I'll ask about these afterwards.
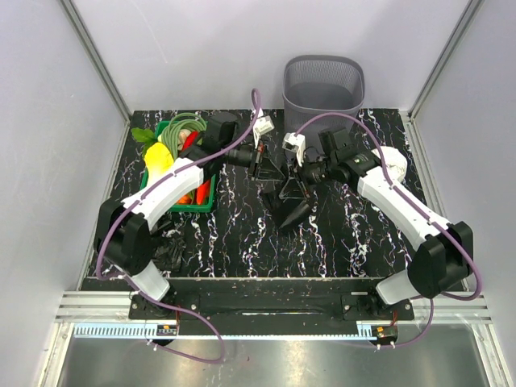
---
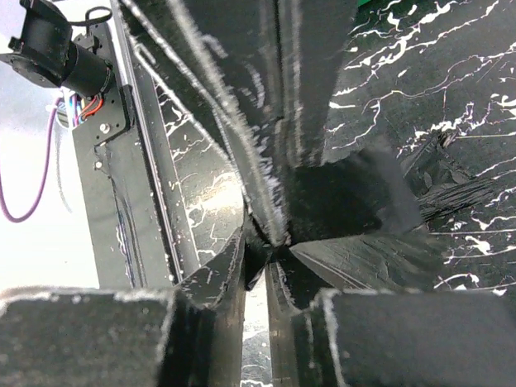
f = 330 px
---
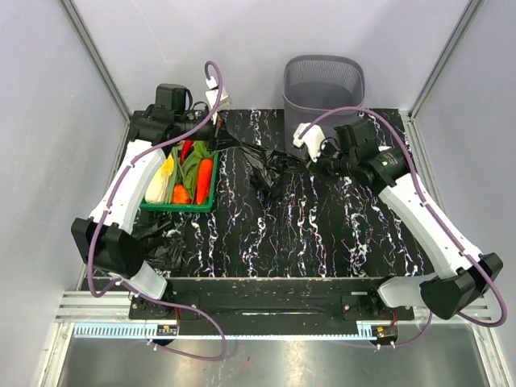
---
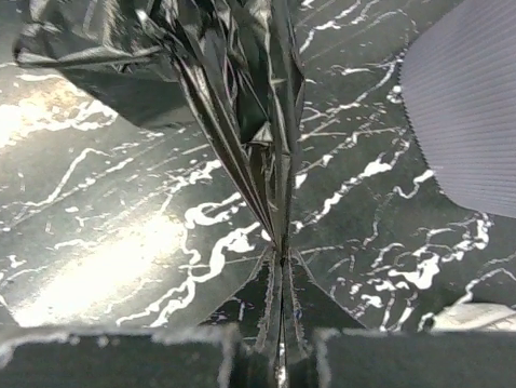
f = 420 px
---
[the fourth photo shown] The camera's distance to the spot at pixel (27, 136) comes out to 0.379 meters.
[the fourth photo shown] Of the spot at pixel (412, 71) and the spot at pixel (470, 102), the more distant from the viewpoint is the spot at pixel (412, 71).
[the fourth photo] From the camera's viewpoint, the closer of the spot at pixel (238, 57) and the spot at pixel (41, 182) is the spot at pixel (238, 57).
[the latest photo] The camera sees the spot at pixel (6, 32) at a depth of 0.375 meters.
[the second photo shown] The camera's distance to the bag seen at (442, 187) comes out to 0.305 meters.
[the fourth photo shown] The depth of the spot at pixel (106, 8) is 0.122 meters.
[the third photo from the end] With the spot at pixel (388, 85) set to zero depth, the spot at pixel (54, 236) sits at 0.161 meters.
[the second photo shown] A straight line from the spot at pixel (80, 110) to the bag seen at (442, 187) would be 0.515 meters long.
